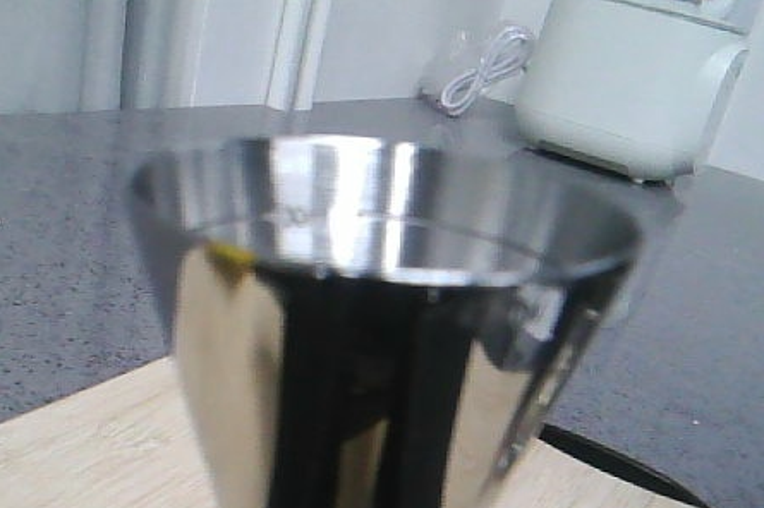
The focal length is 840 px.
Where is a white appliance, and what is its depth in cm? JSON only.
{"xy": [629, 79], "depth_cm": 86.5}
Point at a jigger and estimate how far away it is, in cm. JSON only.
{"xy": [388, 311], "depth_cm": 5.8}
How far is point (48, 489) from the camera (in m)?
0.215
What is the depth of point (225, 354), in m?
0.066
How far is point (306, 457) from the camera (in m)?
0.068
